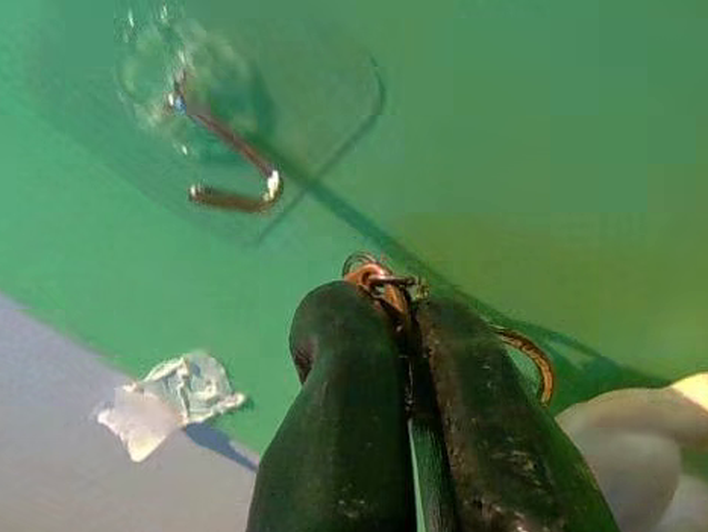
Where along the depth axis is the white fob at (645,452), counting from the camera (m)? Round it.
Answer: 0.13 metres
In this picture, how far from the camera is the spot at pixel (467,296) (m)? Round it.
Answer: 0.13 metres
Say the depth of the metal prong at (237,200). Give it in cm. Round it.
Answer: 13 centimetres
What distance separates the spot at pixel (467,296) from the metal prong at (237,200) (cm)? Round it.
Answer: 5 centimetres
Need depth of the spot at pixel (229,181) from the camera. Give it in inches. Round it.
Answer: 5 inches
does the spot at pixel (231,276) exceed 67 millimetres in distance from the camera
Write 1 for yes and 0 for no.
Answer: 1
